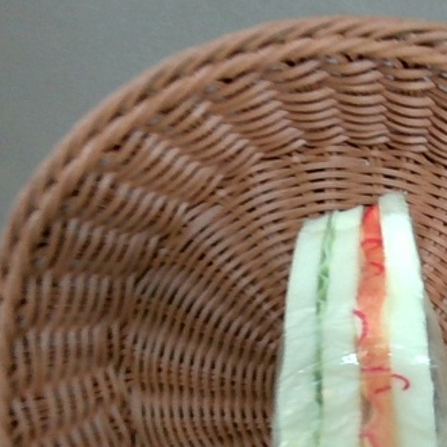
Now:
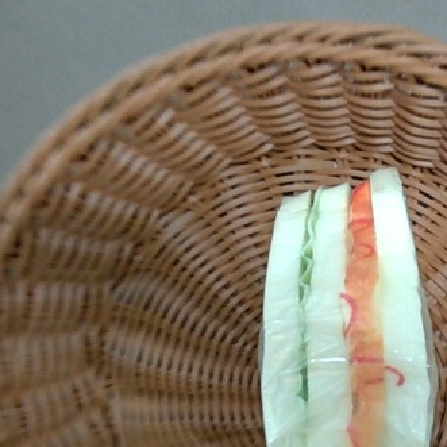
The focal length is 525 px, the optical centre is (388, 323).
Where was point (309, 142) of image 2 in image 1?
[342, 139]
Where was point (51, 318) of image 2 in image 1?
[75, 309]
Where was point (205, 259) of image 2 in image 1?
[232, 254]
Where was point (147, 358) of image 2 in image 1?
[169, 353]
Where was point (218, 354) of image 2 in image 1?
[241, 351]
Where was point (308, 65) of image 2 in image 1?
[349, 60]
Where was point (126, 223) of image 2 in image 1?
[153, 216]
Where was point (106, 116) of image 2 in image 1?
[142, 106]
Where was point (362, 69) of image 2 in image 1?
[404, 66]
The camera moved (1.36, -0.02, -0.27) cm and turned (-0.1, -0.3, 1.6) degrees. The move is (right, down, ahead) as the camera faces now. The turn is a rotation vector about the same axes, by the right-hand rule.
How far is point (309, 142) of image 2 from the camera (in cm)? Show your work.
In image 1: (342, 139)
Lens distortion: small
With the camera's turn undone = (342, 139) rotated by (0.1, 0.3, -1.6) degrees = (340, 139)
Shift in x = 340 - 309 = 31 px
Pixels from centre = 340 - 388 = -48 px
Depth = (focal length * move right - pixels from centre * move ahead) / shift = (525 * 1.36 - (-48) * (-0.27)) / 31 = (714 - 12.96) / 31 = 701.04 / 31 = 22.6 cm
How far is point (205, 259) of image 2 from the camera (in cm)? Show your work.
In image 1: (232, 254)
Lens distortion: small
With the camera's turn undone = (232, 254) rotated by (0.1, 0.3, -1.6) degrees = (233, 258)
Shift in x = 233 - 205 = 28 px
Pixels from centre = 233 - 388 = -155 px
Depth = (focal length * move right - pixels from centre * move ahead) / shift = (525 * 1.36 - (-155) * (-0.27)) / 28 = (714 - 41.85) / 28 = 672.15 / 28 = 24.0 cm
